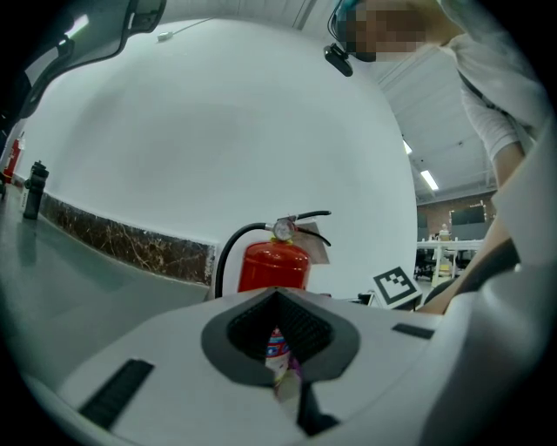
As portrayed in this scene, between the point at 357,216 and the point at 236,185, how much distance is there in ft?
1.276

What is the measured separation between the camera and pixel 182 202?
0.265 m

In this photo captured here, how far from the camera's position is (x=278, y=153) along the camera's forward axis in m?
0.348

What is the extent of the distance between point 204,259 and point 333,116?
2.262 feet

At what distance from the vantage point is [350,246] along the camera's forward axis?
15.24 inches

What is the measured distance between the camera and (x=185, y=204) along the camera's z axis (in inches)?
10.49

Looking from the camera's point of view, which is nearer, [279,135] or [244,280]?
[244,280]

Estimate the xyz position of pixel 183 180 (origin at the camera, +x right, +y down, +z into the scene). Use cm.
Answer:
(-23.0, -10.2, 26.9)

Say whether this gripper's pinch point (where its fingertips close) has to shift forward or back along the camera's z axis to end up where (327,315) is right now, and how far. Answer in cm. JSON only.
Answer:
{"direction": "back", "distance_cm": 4.9}

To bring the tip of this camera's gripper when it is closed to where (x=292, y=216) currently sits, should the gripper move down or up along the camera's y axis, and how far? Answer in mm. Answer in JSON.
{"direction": "up", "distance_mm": 66}

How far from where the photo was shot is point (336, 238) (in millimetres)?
375

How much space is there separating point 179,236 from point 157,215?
0.257 ft

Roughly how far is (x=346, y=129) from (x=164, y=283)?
79.2 cm

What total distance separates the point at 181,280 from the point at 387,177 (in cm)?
84.1

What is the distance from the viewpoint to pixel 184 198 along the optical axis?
26.7cm

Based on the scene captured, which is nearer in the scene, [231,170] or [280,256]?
[280,256]

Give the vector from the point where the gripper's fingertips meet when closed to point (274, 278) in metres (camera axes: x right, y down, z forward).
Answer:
(-0.014, 0.026, 0.070)

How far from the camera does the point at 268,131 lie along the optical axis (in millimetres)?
349

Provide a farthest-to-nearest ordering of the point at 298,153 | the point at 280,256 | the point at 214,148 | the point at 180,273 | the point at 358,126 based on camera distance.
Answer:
the point at 358,126 → the point at 298,153 → the point at 214,148 → the point at 180,273 → the point at 280,256

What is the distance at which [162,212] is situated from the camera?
248mm

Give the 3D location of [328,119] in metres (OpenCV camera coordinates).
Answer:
(0.201, -0.416, 0.431)

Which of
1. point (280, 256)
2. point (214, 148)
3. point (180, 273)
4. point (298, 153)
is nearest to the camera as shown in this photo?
point (280, 256)

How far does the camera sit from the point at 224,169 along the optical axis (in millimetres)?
301

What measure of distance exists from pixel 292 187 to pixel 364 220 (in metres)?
0.285

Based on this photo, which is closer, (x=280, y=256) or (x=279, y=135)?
(x=280, y=256)

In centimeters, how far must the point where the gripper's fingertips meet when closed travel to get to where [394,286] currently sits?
17.2

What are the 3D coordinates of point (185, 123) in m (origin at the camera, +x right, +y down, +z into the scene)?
(-0.269, -0.290, 0.280)
